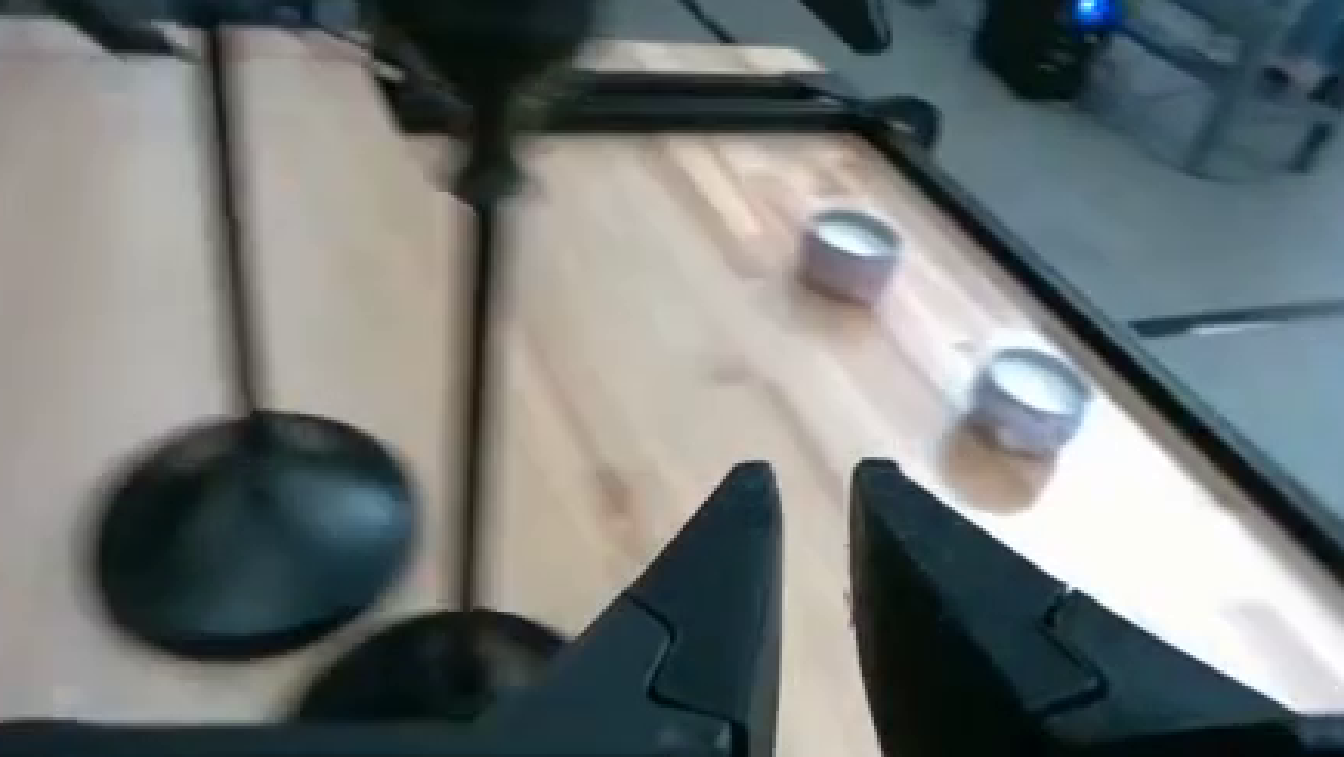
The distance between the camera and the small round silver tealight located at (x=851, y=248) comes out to 25 in.
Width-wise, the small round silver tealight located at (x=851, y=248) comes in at 2 in.
